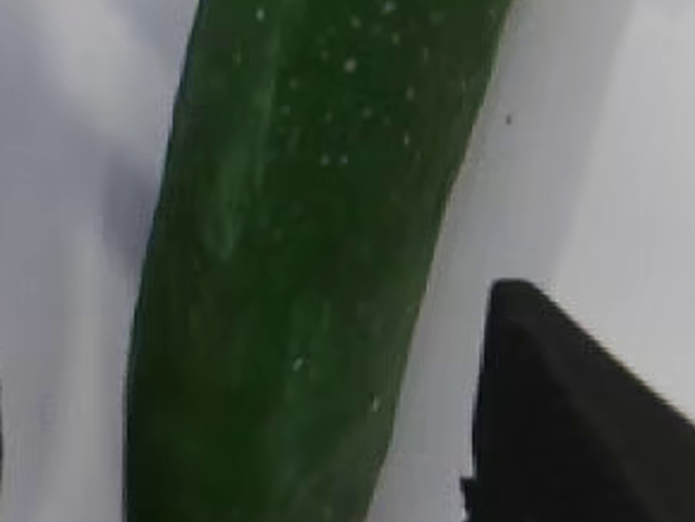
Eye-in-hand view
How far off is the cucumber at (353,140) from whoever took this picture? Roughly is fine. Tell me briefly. Close to 17 centimeters.
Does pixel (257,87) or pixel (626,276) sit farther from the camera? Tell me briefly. Pixel (626,276), by depth.
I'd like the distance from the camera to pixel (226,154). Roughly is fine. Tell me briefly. Close to 17 centimeters.
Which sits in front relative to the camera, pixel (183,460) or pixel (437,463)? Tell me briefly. Pixel (183,460), it seems.
